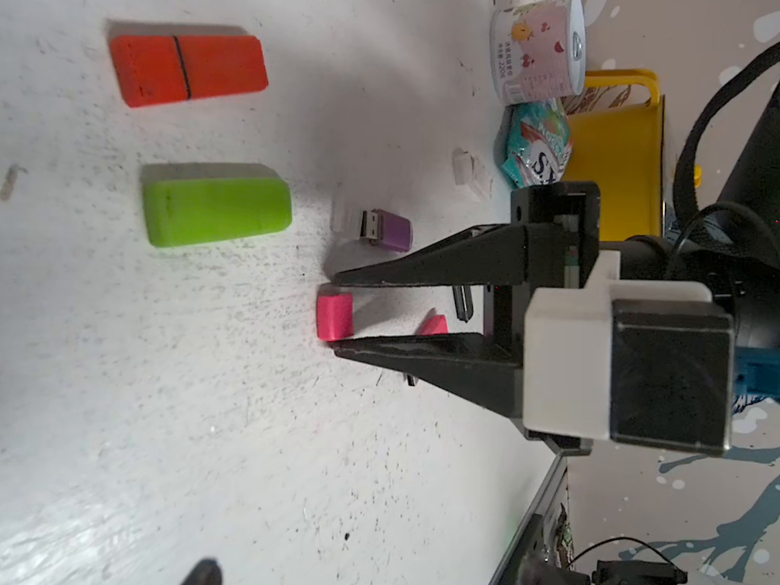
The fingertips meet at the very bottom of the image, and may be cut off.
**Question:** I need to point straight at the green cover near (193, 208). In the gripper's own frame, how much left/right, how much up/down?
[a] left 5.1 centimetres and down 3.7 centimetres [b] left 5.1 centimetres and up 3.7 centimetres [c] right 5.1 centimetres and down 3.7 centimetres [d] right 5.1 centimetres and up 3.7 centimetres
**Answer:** b

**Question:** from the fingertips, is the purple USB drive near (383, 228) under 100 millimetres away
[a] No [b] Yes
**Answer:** a

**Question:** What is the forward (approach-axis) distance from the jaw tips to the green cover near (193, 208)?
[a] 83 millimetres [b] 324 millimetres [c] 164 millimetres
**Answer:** a

